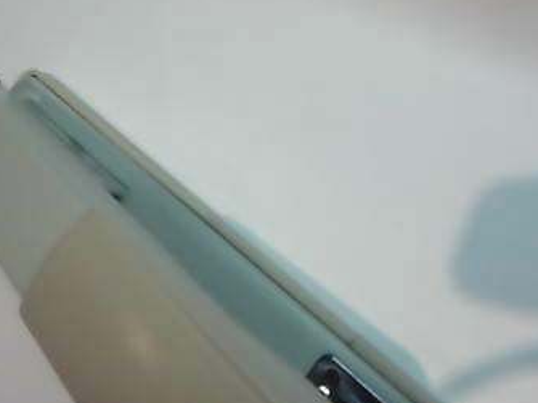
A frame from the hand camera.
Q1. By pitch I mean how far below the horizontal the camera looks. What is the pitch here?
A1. 62 degrees

